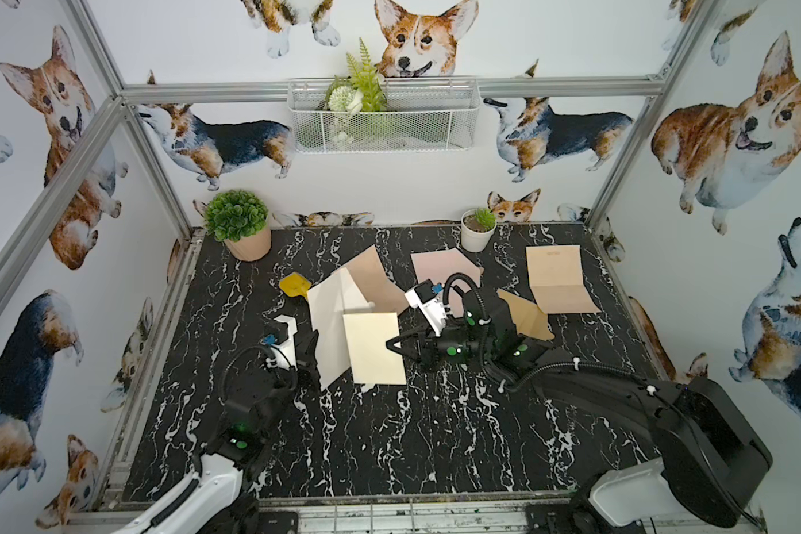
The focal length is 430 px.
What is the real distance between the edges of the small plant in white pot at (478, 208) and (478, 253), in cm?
13.4
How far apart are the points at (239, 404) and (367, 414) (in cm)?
35.9
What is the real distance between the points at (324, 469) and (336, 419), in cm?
9.8
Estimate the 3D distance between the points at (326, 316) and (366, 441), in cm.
27.3
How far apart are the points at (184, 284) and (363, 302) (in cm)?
54.1
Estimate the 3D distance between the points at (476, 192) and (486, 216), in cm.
11.9
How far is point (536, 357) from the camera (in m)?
0.62
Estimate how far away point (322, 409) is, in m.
0.90
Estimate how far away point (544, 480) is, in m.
0.81
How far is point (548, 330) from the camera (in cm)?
102.5
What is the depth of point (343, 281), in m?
0.88
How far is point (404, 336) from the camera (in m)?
0.77
